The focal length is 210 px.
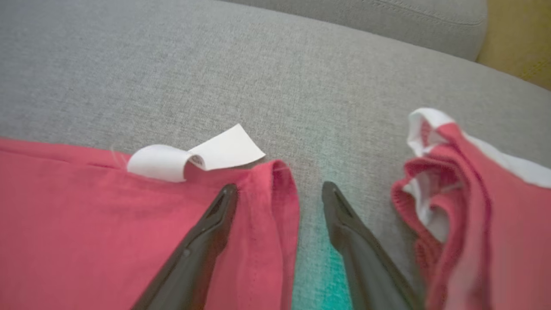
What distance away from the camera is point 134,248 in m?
0.09

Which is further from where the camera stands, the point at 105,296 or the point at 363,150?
the point at 363,150

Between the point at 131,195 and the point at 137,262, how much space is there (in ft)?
0.10

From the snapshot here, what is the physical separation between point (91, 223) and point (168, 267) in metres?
0.05

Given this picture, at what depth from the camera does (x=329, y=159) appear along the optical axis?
0.12 meters

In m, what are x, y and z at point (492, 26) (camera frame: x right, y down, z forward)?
(0.315, -0.212, 0.287)

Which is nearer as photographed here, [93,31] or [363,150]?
[363,150]

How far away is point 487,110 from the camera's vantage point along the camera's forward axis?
15.7cm

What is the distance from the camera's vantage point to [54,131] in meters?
0.11

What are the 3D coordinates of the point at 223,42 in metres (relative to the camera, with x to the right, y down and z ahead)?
(-0.038, -0.092, 0.150)

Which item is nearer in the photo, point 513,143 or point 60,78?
point 60,78

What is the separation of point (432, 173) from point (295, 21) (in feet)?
0.56

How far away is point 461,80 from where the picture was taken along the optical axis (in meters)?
0.17

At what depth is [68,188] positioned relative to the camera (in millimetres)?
91

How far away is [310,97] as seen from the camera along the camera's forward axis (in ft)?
0.44

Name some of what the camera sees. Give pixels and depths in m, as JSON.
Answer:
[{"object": "white label", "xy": [193, 157], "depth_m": 0.097}]

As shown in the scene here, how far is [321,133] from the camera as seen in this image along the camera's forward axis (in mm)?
123

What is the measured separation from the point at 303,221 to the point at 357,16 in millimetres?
294
